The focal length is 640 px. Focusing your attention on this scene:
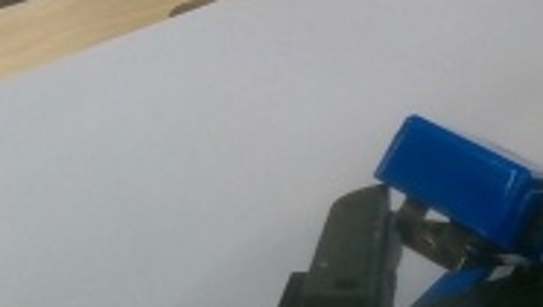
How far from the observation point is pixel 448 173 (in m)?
0.098

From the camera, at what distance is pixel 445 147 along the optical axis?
0.097 m

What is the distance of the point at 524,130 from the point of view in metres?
0.281

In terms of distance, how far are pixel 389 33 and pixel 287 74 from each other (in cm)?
7.4

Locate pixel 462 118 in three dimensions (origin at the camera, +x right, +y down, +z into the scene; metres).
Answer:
(0.089, -0.017, 0.287)

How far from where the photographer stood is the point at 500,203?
0.299 ft

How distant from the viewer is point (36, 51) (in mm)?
370

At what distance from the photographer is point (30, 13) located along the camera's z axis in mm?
404

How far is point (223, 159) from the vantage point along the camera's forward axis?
0.262 metres

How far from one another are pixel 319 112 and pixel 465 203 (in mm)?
195

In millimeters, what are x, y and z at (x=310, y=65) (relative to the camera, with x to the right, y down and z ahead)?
(21, -43, 322)

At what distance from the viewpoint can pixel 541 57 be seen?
0.337 metres

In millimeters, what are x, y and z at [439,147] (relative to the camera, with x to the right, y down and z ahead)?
(26, -1, 98)

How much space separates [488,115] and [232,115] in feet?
0.387

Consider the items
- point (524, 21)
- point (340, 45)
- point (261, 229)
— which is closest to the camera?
point (261, 229)

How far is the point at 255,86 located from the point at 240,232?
0.095 metres

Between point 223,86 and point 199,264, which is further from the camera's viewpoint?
point 223,86

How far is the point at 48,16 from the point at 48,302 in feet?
0.782

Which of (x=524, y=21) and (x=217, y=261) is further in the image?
(x=524, y=21)

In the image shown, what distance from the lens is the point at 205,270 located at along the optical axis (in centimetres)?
21.5

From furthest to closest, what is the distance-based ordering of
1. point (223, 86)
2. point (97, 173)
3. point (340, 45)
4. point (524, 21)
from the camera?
point (524, 21) → point (340, 45) → point (223, 86) → point (97, 173)

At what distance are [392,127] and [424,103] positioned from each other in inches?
1.04

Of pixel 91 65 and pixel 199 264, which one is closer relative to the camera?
pixel 199 264
